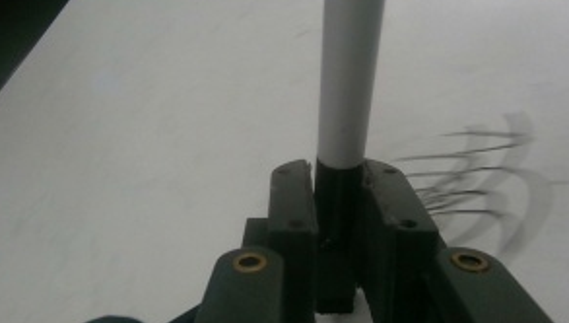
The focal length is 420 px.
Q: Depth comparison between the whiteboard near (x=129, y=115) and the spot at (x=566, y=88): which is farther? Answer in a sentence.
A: From the camera's viewpoint, the farther of the whiteboard near (x=129, y=115) and the spot at (x=566, y=88) is the whiteboard near (x=129, y=115).
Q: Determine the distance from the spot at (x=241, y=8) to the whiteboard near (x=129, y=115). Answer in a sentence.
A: A string stretched from the spot at (x=241, y=8) to the whiteboard near (x=129, y=115) would measure 0.078 metres.
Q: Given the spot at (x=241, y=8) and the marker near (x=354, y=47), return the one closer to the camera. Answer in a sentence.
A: Between the spot at (x=241, y=8) and the marker near (x=354, y=47), the one that comes first in depth is the marker near (x=354, y=47).
